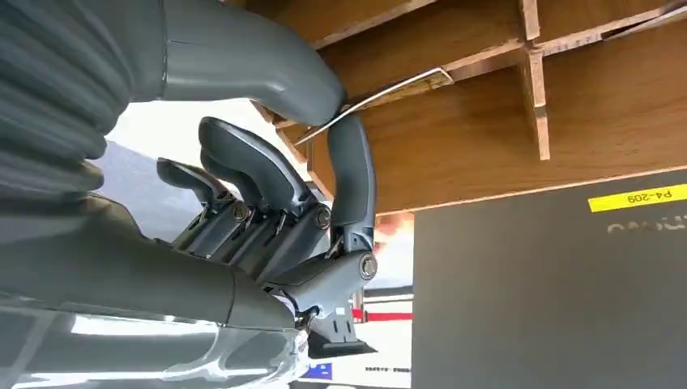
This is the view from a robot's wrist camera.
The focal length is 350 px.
1. Would the point at 421,36 be farther from the viewpoint than the point at 564,53? Answer yes or no.
No.
2. Tell me the distance between the camera and the point at 641,368. Use centimetres.
About 20.8 centimeters.
3. Please report the distance between the lens and the point at 246,110. Use centimetres.
About 32.6 centimeters.
4. Can you see whether the point at 639,192 or the point at 407,101 is farther from the camera?
The point at 639,192.
